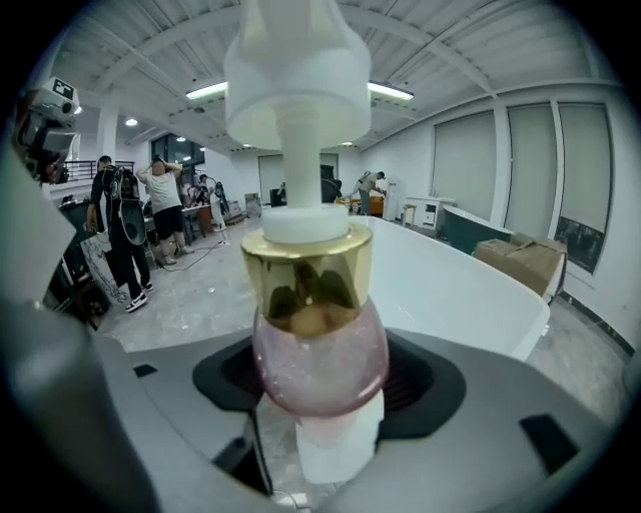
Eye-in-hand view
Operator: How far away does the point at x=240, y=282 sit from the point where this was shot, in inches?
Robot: 55.8
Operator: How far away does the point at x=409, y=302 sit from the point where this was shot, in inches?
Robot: 32.5
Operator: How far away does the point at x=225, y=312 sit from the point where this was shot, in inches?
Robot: 40.2
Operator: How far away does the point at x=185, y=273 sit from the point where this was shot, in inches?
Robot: 61.7
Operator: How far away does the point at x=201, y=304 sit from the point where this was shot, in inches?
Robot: 42.4
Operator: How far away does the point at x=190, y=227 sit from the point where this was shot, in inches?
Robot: 117.1
